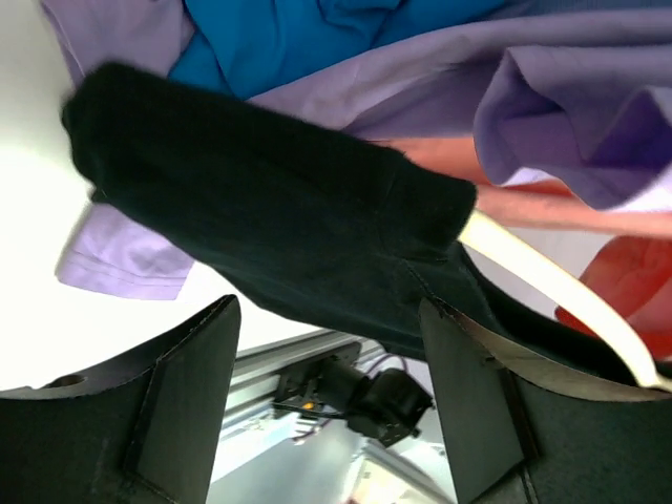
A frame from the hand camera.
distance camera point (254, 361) Looks like 44.2 centimeters.
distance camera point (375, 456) Looks like 86.8 centimeters.
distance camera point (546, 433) Looks like 6.3 centimeters.
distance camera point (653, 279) Looks like 27.2 centimeters.
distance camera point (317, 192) Looks like 12.7 centimeters.
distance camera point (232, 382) Looks like 42.2 centimeters.
